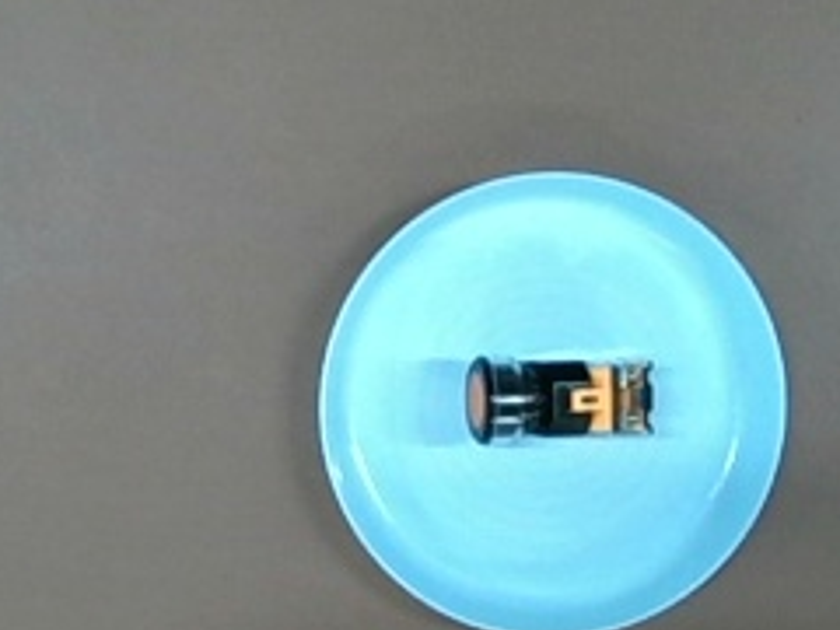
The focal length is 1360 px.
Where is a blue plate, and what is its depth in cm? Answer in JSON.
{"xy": [540, 533], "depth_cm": 55.3}
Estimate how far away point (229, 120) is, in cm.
54.8
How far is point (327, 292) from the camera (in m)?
0.553
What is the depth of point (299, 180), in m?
0.550
